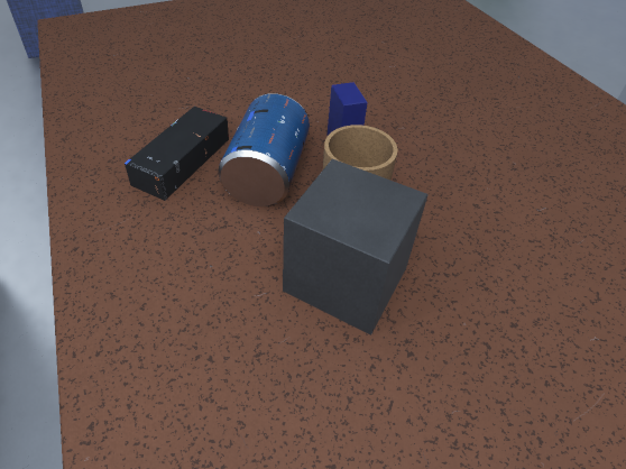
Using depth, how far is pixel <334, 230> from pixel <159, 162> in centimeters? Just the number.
23.5
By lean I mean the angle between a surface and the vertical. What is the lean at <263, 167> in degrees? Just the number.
1
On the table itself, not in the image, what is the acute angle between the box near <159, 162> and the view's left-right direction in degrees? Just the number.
63
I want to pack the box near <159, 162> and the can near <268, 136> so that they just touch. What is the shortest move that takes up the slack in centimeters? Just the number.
2.4
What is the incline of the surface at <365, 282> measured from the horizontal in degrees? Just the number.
90
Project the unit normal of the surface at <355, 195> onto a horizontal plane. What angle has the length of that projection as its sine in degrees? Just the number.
0
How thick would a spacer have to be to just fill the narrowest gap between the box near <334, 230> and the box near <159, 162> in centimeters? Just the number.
16.6
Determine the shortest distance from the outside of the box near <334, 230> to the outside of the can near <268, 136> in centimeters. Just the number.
4.6
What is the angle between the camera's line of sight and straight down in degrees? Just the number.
42
